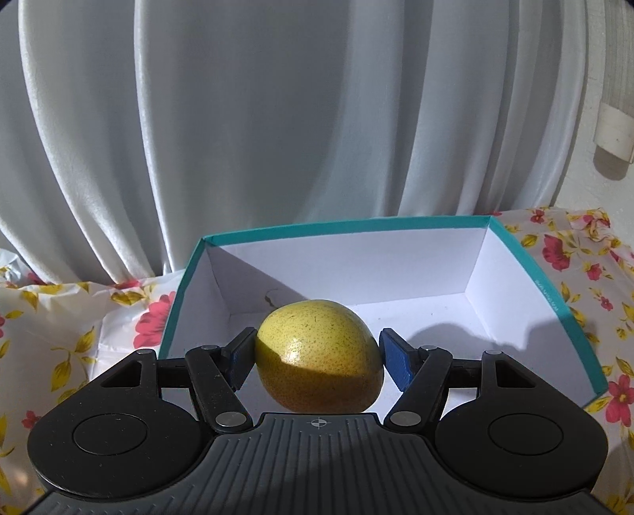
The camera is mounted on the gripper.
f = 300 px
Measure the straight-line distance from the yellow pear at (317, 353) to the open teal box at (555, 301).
~19.6cm
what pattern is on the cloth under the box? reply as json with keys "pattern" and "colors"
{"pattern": "floral", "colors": ["white", "pink", "yellow"]}
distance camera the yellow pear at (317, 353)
~11.3cm
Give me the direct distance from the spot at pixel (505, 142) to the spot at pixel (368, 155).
~24.9cm
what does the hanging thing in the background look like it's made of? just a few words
pale, slightly shiny fabric
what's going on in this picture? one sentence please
a black gripper is holding a round yellowish-brown fruit over an open white box with teal edges, set on a flowery cloth in front of a pale curtain.
